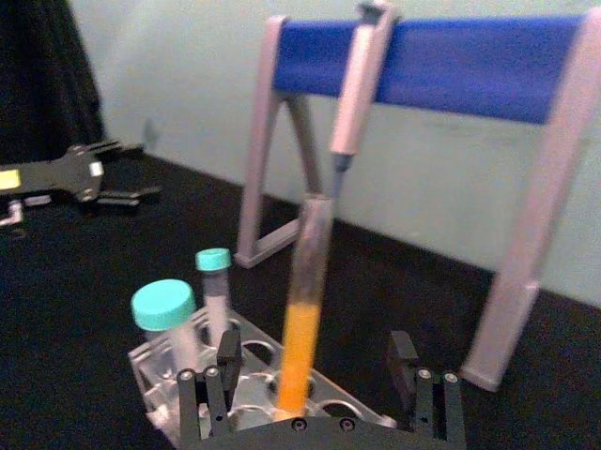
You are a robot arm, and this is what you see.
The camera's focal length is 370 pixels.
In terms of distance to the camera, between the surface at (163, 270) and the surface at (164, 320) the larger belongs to the surface at (163, 270).
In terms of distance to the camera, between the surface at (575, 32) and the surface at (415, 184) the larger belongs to the surface at (415, 184).
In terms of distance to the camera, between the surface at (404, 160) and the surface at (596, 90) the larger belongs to the surface at (404, 160).
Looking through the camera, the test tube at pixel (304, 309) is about 8 inches away.
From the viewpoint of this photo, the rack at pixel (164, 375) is 9 inches away.
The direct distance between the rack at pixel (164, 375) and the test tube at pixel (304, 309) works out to 4 inches.
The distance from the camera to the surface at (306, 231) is 8 inches.
